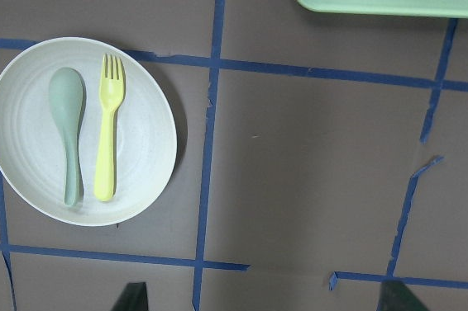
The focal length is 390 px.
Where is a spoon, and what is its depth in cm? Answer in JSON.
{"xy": [65, 88], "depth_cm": 41.3}
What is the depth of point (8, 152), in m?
0.430
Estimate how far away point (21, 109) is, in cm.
42.5
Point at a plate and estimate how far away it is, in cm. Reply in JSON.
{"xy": [25, 139], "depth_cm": 43.6}
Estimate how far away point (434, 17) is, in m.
0.392
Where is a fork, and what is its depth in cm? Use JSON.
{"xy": [111, 80], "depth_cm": 40.3}
